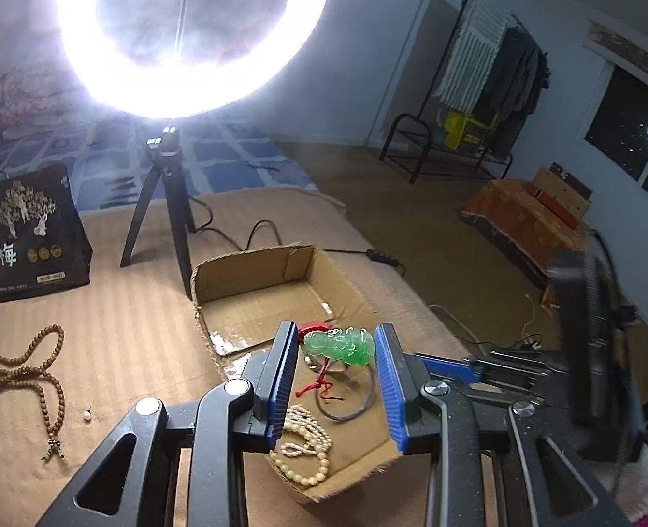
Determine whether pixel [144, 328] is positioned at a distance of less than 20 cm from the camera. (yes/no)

no

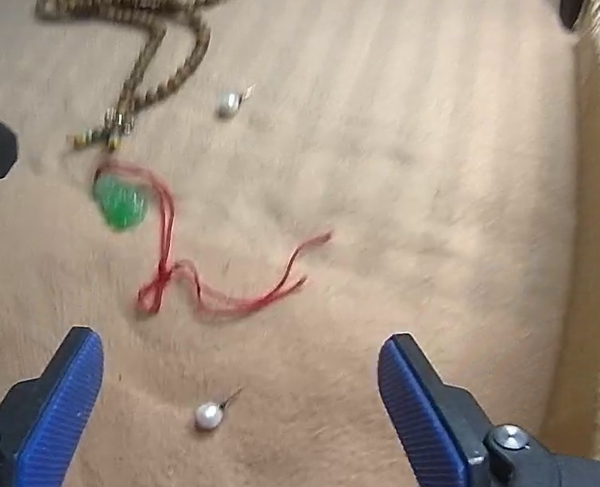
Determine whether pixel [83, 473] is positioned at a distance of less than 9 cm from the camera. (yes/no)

no

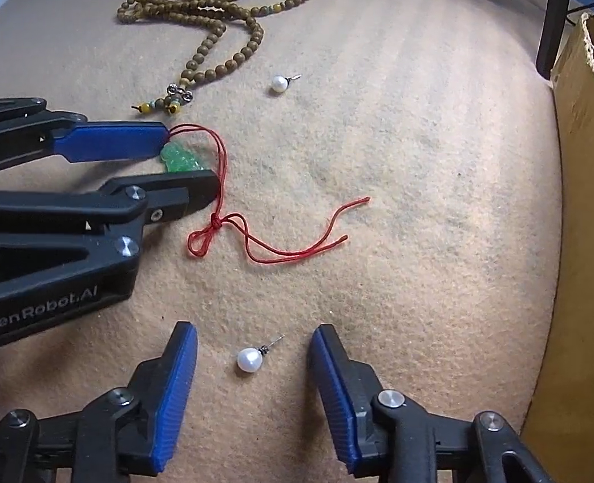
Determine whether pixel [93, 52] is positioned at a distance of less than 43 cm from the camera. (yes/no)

yes

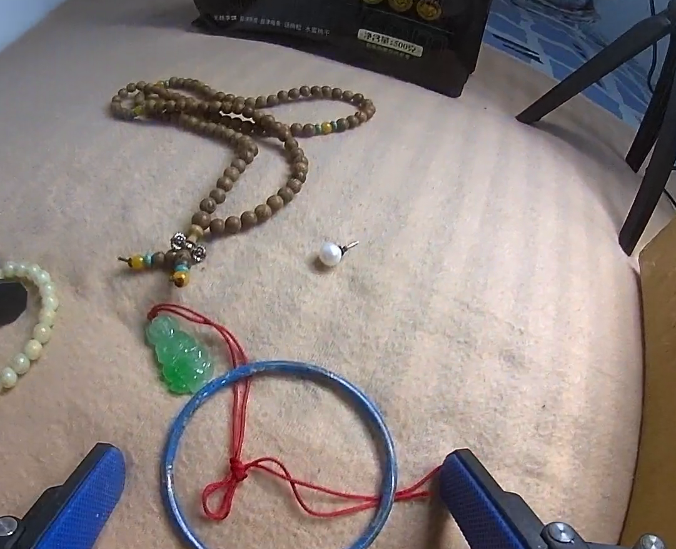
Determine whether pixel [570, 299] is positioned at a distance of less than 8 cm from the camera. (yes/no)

no

